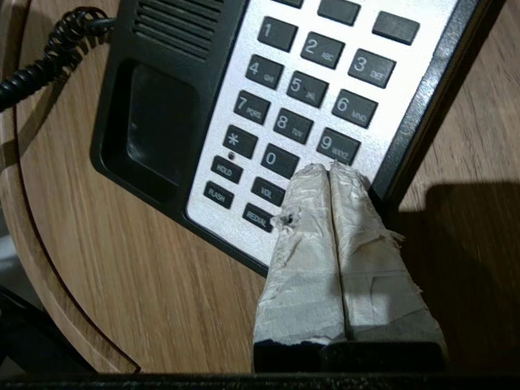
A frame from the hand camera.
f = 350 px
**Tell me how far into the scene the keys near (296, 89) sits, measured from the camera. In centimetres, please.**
13.5 cm

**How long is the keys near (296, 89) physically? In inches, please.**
0.6 in

